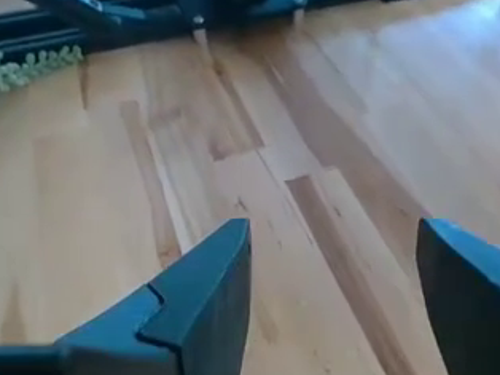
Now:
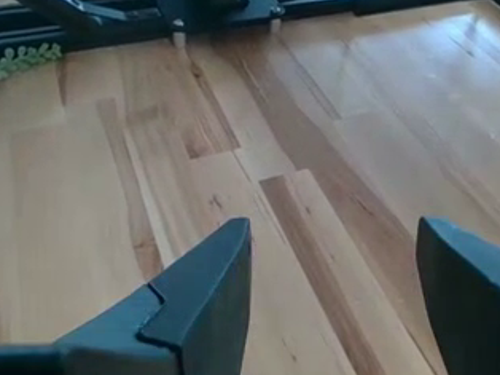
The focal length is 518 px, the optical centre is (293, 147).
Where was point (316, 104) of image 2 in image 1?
[343, 98]
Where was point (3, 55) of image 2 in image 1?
[25, 60]
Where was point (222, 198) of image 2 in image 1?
[247, 201]
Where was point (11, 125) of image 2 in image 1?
[34, 131]
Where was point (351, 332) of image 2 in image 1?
[385, 341]
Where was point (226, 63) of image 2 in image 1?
[249, 58]
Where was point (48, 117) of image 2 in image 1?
[71, 122]
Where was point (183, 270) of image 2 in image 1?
on the gripper
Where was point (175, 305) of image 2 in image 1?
on the gripper
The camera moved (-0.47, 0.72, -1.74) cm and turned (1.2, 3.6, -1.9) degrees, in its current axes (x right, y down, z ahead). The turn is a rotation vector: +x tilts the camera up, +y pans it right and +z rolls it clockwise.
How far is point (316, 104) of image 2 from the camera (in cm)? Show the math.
Same point in image 1: (343, 98)
Lens distortion: small
With the camera's turn undone = (343, 98) rotated by (-1.2, -3.6, 1.9) degrees = (312, 110)
Disparity in y = 110 − 104 = 6 px, too small to triangulate
Estimated depth ≈ 48.4 cm
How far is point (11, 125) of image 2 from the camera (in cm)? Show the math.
Same point in image 1: (34, 131)
Lens distortion: small
With the camera's turn undone = (34, 131) rotated by (-1.2, -3.6, 1.9) degrees = (-7, 132)
Disparity in x = -7 − 11 = -18 px
Pixels from centre = -7 − 293 = -300 px
Depth = (focal length × move right − pixels from centre × move ahead) / disparity = (518 × (-0.47) − (-300) × (-1.74)) / (-18) = (-243.46 − 522) / (-18) = -765.46 / (-18) = 42.5 cm
